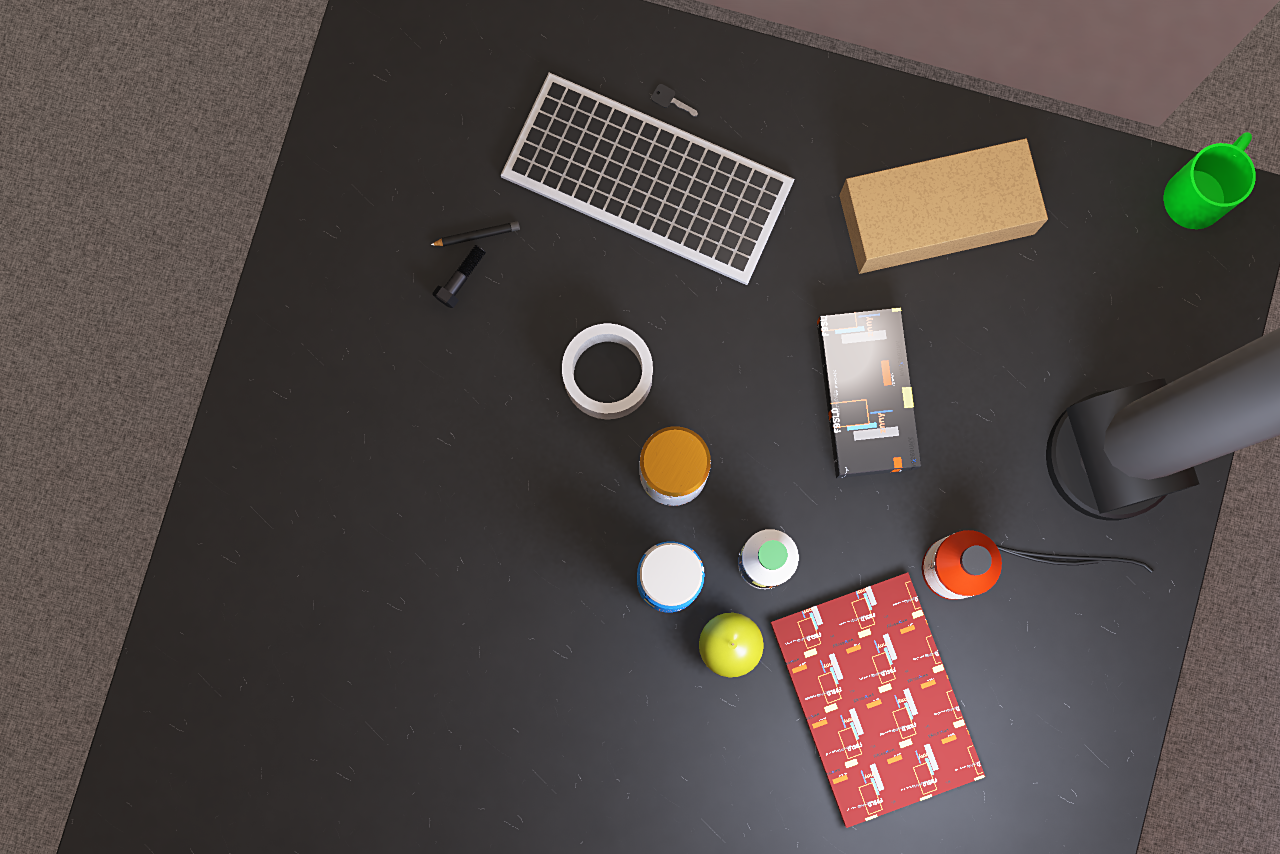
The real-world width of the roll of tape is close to 0.3 feet.
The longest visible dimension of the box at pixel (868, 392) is 0.6 feet.
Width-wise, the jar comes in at 0.2 feet.
